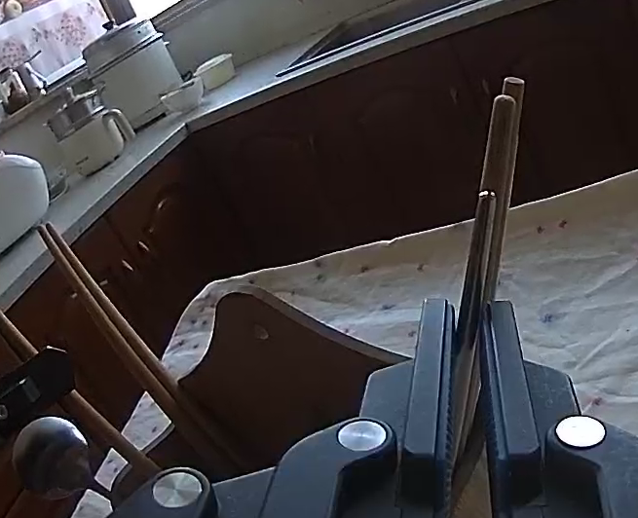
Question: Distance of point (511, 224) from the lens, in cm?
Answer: 43.8 cm.

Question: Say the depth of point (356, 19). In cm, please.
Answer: 160.4 cm.

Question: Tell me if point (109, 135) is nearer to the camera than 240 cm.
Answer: Yes.

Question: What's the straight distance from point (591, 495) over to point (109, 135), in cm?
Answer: 156.6 cm.

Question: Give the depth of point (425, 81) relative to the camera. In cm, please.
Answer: 115.3 cm.

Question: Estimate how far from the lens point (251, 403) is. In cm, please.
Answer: 22.7 cm.

